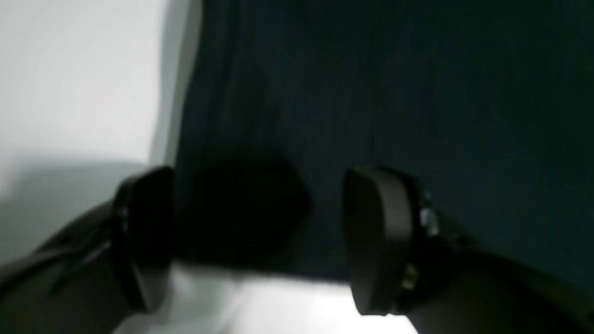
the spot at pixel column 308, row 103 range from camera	0.151 m
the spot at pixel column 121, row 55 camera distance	0.130 m
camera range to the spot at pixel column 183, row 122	0.133 m
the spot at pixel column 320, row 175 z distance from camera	0.146 m
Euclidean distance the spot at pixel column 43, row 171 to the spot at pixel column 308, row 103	0.105 m
